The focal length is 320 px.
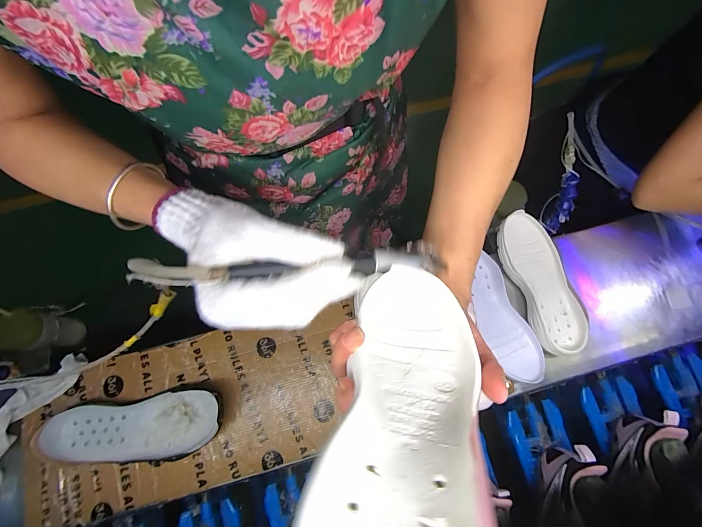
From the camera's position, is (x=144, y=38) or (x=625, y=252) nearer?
(x=144, y=38)

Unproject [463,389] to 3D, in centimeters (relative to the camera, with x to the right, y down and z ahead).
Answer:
(7.1, 7.9, 20.2)

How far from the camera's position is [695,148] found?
46.2 centimetres

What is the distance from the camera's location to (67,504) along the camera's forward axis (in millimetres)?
467

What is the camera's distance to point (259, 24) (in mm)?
163

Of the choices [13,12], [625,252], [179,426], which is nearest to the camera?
[13,12]

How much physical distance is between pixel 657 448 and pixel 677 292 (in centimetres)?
26.8

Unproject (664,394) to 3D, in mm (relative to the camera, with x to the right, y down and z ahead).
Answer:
(549, 229, 560)

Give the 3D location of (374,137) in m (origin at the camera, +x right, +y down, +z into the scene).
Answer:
(0.026, -0.140, 0.354)

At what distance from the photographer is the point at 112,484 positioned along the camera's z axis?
47.9 centimetres

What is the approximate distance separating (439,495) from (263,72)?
243 mm

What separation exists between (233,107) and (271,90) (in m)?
0.03

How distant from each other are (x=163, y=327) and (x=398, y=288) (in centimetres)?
45.9

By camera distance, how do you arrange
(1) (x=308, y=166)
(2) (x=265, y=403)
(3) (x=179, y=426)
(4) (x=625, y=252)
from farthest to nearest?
1. (4) (x=625, y=252)
2. (2) (x=265, y=403)
3. (3) (x=179, y=426)
4. (1) (x=308, y=166)

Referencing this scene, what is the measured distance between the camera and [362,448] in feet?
0.56

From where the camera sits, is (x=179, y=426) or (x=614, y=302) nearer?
(x=179, y=426)

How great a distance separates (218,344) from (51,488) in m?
0.30

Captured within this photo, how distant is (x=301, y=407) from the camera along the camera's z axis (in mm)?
514

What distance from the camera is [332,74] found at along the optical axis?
19.8 cm

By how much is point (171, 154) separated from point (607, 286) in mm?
709

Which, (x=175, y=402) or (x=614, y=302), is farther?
(x=614, y=302)

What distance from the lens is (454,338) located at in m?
0.24

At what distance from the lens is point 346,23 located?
0.17 meters
